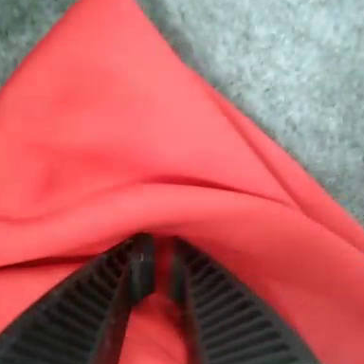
Depth estimate for pixel (9, 299), please. A rough figure will do. Tell me briefly. -> The camera is separated from pixel (9, 299) by 12 centimetres.
camera distance: pixel (362, 183) less than pixel (280, 331)? (Y/N) -> N
Which is farther from the spot the photo was taken from, pixel (281, 344) or pixel (17, 137)? Tell me briefly. -> Looking at pixel (281, 344) and pixel (17, 137), the one further back is pixel (17, 137).
Which one is more distant from the lens: pixel (255, 305) or pixel (64, 262)? Tell me briefly. -> When pixel (255, 305) and pixel (64, 262) are compared by camera distance, the farther is pixel (64, 262).
